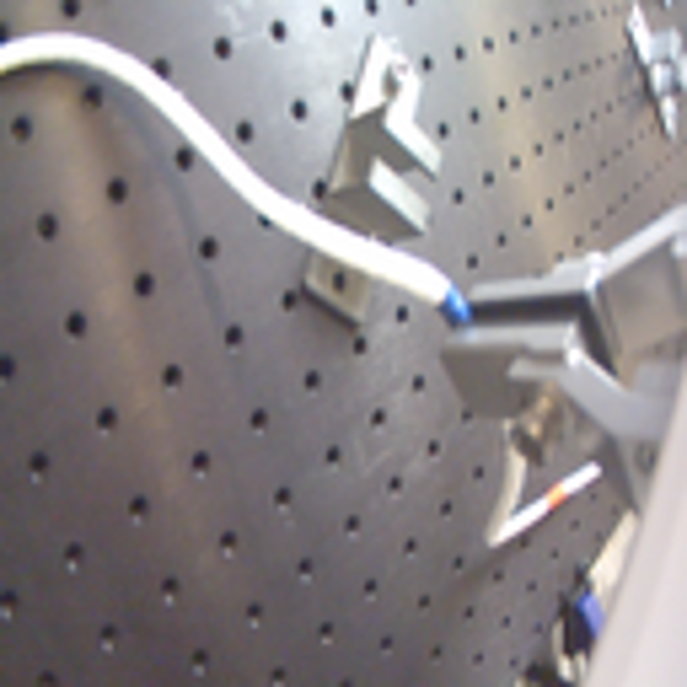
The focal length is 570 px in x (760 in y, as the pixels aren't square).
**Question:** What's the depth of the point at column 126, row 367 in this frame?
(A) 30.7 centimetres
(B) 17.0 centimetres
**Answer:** B

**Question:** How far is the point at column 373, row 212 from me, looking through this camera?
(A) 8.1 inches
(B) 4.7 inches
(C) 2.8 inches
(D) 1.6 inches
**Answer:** A

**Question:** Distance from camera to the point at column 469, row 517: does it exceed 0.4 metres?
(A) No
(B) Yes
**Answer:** A

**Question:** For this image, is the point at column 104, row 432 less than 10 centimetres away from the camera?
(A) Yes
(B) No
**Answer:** B

